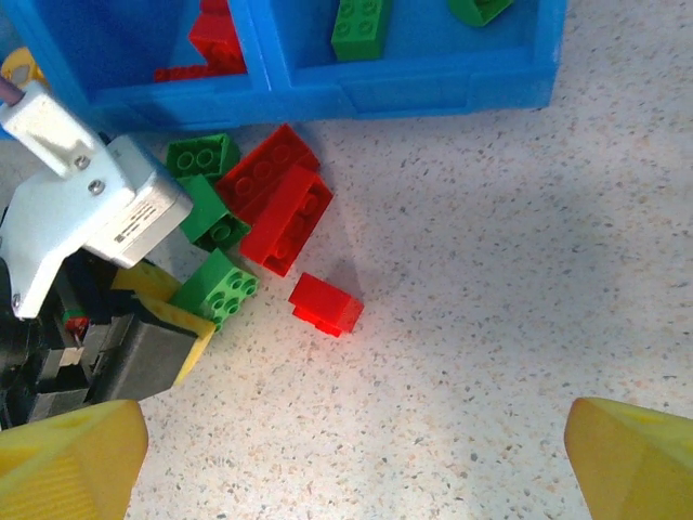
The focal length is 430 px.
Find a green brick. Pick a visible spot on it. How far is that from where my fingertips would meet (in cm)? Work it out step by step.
Where the fingertips would meet: at (354, 421), depth ≈ 9.3 cm
Green brick: at (360, 35), depth ≈ 28.1 cm
Forward = object depth − fingertip depth = 28.1 − 9.3 = 18.8 cm
Right of the fingertips ≈ 0.7 cm
Down from the fingertips ≈ -18.8 cm
Total distance = √(forward² + right² + down²) = √(18.8² + 0.7² + (-18.8)²) = 26.6 cm
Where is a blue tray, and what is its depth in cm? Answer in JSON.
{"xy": [97, 49], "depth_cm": 29.1}
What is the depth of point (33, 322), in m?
0.170
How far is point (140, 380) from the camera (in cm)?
20.3
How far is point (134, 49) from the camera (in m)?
0.321
